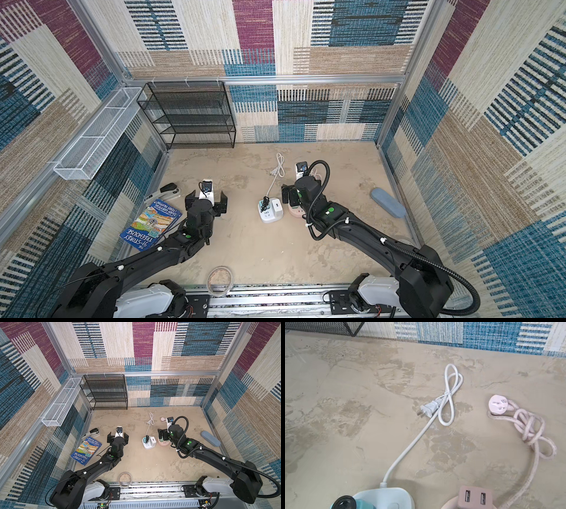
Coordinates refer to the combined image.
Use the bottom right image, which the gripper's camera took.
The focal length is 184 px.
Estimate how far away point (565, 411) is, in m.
0.360
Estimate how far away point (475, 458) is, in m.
0.320
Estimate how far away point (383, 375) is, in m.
0.452
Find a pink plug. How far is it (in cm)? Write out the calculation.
Pixel: (498, 404)
Edges: (488, 408), (507, 400)
Span in the image = √((507 - 488)² + (408 - 400)²) = 21 px
Real span ≈ 3.8 cm
Distance from the camera = focal length × real span / span in the image = 184 × 3.8 / 21 = 33.3 cm
